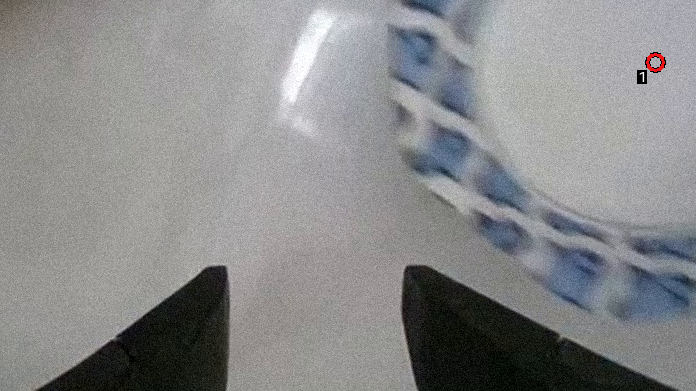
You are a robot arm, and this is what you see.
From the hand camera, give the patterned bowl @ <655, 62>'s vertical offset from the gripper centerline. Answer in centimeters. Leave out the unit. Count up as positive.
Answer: 2.8
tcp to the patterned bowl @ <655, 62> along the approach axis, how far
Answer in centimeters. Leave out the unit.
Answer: 12.2
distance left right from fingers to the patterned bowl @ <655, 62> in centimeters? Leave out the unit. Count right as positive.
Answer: 13.6
